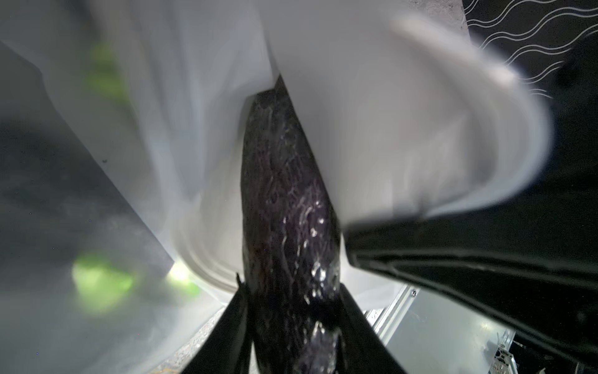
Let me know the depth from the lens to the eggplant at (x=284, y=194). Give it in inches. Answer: Roughly 3.0 in.
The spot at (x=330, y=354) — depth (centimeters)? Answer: Approximately 7.3 cm.
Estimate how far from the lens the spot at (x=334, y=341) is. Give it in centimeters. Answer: Maybe 7.5 cm.
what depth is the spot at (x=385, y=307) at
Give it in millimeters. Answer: It's 328 mm away.
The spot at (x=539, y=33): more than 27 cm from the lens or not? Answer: Yep
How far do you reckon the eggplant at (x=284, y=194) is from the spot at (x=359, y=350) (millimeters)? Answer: I'd say 49 mm.
